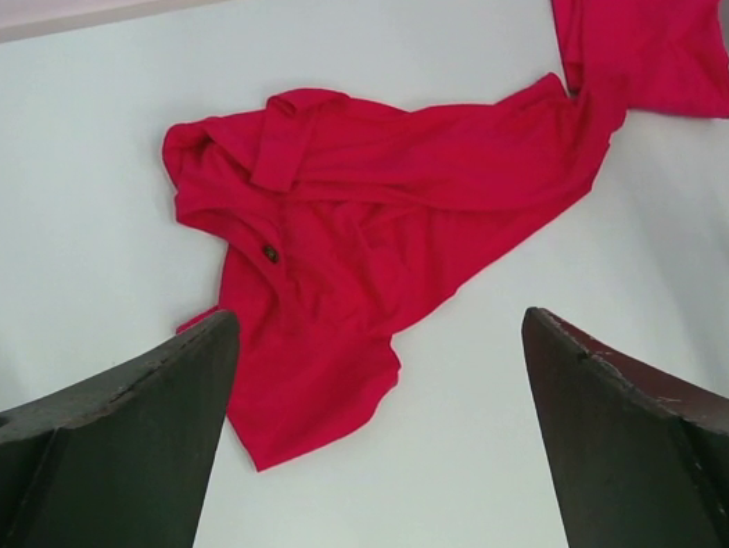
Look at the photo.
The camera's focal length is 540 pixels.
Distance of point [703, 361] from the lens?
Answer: I'd estimate 59.6 cm.
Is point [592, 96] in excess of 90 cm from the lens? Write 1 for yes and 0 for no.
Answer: 0
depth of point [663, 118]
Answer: That's 67.2 cm.
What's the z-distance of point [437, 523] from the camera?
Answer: About 52.2 cm.
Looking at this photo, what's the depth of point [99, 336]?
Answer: It's about 52.7 cm away.
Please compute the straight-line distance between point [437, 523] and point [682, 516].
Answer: I get 49.8 cm.
